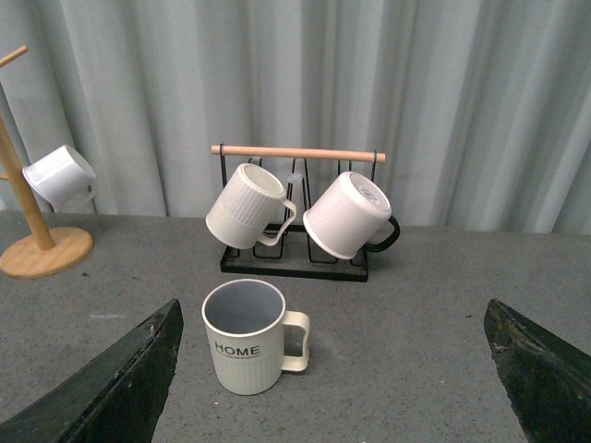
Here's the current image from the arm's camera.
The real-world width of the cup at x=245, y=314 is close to 10.0 centimetres.
